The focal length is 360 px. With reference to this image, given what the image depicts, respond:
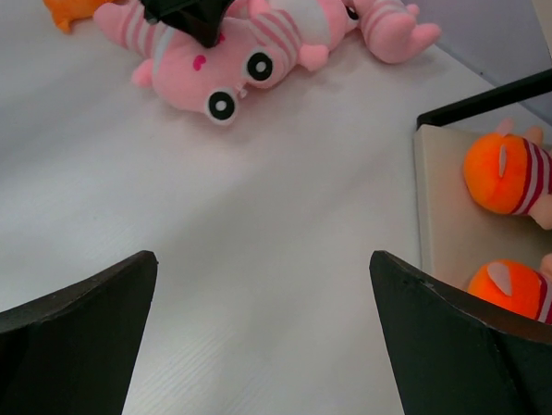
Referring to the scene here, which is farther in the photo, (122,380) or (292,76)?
(292,76)

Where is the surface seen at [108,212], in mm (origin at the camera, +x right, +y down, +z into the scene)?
(-181, 5, 388)

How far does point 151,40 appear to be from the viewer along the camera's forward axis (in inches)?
15.59

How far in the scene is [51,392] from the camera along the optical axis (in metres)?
0.077

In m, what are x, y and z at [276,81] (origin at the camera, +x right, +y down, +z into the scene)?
(0.000, -0.155, 0.444)

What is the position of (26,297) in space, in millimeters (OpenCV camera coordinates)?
(-240, 87, 342)

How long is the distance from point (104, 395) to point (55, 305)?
34 mm

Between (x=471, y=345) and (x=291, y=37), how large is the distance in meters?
0.443

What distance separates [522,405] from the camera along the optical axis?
6.4 centimetres

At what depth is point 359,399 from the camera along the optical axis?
13.00 inches

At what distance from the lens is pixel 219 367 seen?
0.331 meters

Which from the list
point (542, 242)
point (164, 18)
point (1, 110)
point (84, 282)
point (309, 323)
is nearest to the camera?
point (84, 282)

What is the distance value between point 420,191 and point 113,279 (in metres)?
0.383

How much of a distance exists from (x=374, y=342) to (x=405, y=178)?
199 mm

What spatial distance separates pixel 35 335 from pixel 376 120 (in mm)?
467

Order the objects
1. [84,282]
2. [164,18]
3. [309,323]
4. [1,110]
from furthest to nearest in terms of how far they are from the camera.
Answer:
[1,110]
[309,323]
[164,18]
[84,282]

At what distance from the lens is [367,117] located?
0.480 meters

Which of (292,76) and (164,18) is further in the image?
(292,76)

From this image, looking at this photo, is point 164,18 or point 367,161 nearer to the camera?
point 164,18

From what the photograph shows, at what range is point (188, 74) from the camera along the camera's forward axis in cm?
37.4

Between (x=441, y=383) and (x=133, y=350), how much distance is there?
0.320ft

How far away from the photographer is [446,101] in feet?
1.661

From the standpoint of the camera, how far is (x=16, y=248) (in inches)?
14.24
